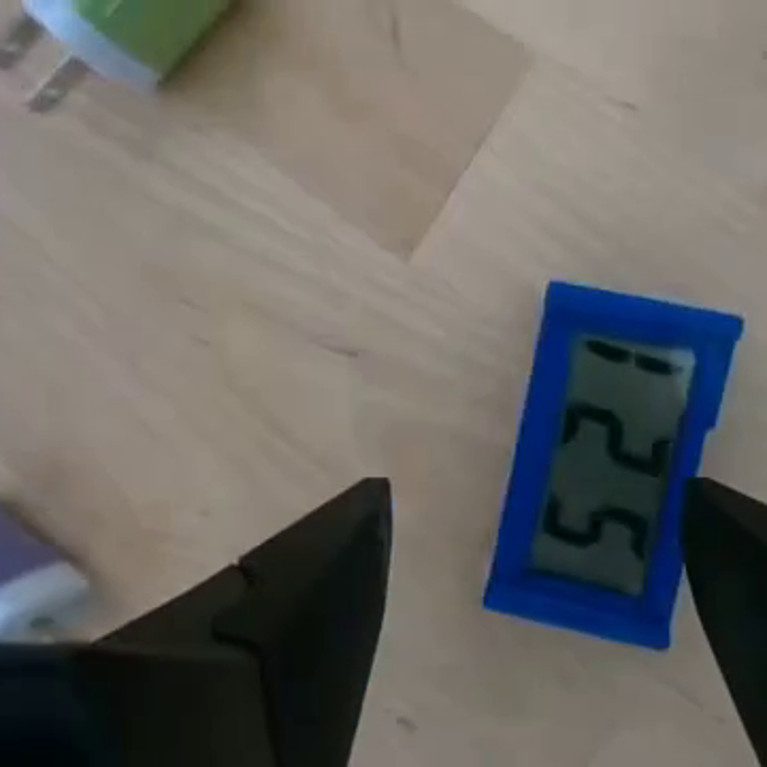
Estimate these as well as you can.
**Which way, right or left, would the green plug adapter travel in the picture if someone kicked it straight at the blue digital clock?
A: left
B: right**
B

**If the photo were rotated 180 degrees, would the green plug adapter be to the right or left of the blue digital clock?
A: right
B: left**
A

**Would the green plug adapter have a bigger row number than the blue digital clock in an image array where row 0 is the top?
A: no
B: yes**
A

